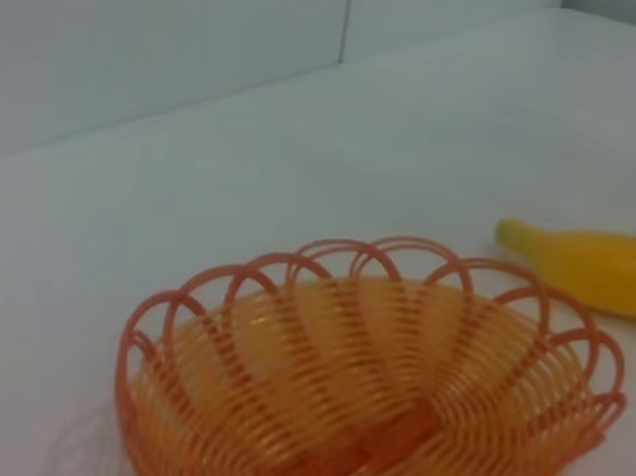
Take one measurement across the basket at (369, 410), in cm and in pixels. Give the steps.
Physical size: about 15.1 cm
Edge pixels: (115, 389), (622, 389)
Size in the image = 622 - 115 = 507 px
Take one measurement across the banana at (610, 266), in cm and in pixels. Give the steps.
Physical size: about 3.5 cm
Edge pixels: (606, 312), (614, 235)
Size in the image = sqrt((614 - 606)^2 + (312 - 235)^2) = 77 px
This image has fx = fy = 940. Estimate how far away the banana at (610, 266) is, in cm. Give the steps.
Distance = focal length * physical size / size in the image = 940 * 3.5 / 77 = 42.7 cm
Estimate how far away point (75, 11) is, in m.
0.51
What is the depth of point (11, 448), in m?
0.31
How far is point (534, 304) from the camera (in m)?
0.41
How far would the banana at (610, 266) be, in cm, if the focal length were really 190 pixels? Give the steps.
Distance = focal length * physical size / size in the image = 190 * 3.5 / 77 = 8.6 cm
